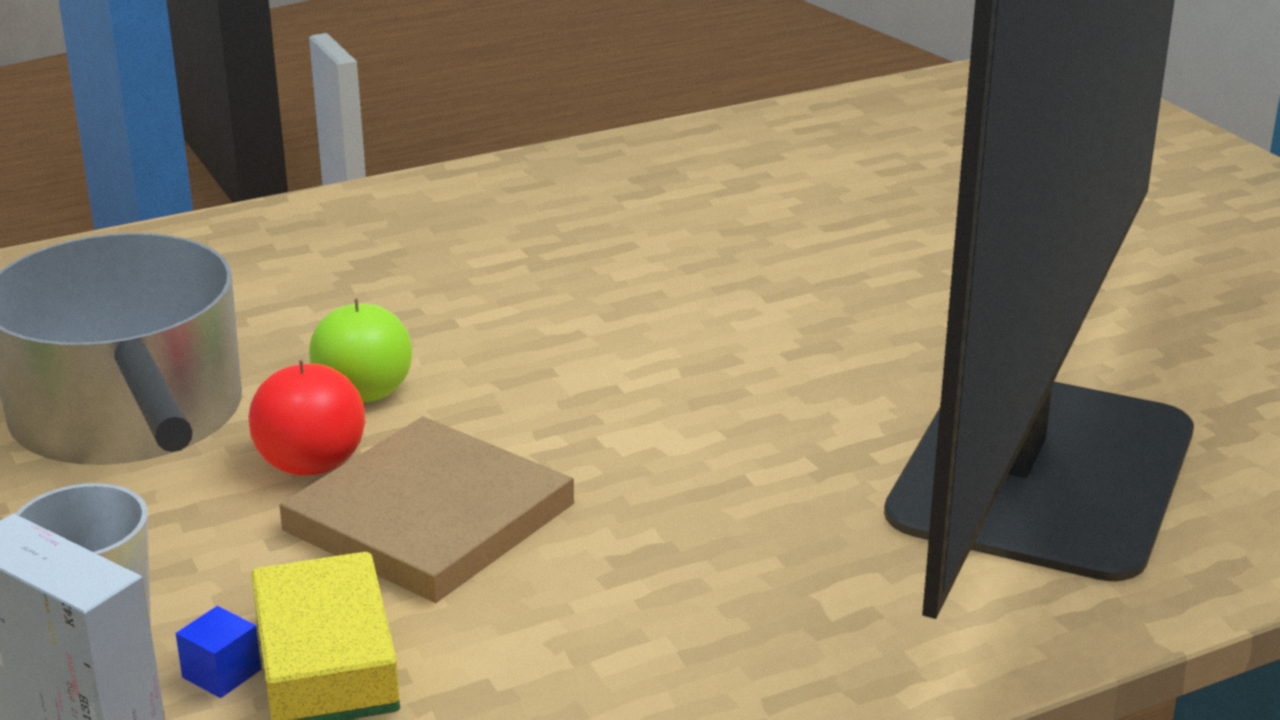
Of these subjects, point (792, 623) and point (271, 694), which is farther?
point (792, 623)

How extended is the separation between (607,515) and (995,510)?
0.251m

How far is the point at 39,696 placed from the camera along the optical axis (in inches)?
36.56

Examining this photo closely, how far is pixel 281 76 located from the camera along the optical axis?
180.12 inches

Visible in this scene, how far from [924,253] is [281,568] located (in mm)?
670

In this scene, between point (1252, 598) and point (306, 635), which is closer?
point (306, 635)

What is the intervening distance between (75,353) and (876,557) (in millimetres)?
539

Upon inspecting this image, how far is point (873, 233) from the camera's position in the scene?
1626 millimetres

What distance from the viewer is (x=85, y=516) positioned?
109.1 cm

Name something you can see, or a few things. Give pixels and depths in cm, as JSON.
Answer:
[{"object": "pot", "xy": [90, 379], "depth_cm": 127.7}, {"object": "monitor", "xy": [1033, 297], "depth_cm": 110.1}]

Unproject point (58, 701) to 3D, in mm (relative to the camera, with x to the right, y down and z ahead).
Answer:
(-278, 163, 919)

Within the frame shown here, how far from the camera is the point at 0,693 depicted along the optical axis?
951 mm

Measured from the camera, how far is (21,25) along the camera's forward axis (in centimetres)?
462.6

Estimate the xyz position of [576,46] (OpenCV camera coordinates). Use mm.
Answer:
(-157, -774, 4749)

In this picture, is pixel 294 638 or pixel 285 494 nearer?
pixel 294 638

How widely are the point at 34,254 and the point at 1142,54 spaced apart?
79.2cm

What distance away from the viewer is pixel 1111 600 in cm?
117.5

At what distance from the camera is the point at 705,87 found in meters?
4.507
